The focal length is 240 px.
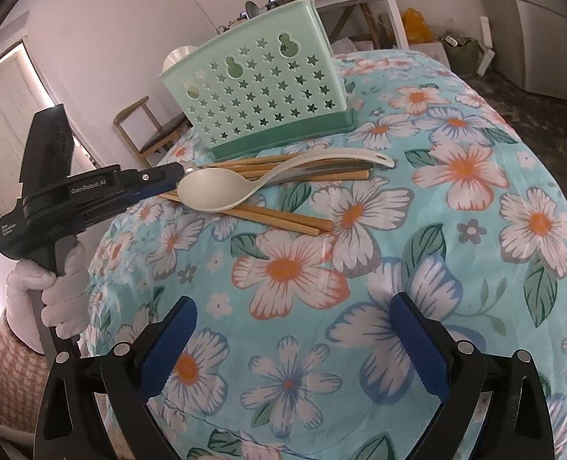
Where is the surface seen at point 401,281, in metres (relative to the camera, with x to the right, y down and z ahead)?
(0.057, 0.025, 0.104)

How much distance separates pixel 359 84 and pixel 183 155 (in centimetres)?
27.2

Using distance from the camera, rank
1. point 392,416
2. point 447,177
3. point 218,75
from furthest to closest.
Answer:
1. point 218,75
2. point 447,177
3. point 392,416

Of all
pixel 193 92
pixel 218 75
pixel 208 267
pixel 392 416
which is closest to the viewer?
pixel 392 416

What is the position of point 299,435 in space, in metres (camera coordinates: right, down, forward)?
(0.006, 0.090, 0.077)

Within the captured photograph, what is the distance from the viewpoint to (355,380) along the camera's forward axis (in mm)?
84

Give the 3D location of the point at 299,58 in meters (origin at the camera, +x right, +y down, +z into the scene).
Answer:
(0.013, -0.154, 0.175)

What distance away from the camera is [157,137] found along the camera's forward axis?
1.247 m

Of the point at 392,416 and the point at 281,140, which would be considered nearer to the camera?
the point at 392,416

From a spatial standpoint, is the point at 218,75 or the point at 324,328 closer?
the point at 324,328

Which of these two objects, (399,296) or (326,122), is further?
(326,122)

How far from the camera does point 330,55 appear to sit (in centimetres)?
17.5

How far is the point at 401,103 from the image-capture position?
0.667 ft

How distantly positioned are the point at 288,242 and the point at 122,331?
16.8 cm

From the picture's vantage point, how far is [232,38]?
0.166 metres

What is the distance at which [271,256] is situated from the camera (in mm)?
149

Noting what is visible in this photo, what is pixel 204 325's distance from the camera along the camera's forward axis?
134 mm

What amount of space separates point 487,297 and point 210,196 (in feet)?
0.643

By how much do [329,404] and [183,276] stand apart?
0.136m

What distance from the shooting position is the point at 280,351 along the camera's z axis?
0.106 meters

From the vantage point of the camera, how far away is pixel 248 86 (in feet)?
0.684

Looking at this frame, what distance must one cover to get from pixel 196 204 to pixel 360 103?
0.208m

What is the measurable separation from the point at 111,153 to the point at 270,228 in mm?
1641
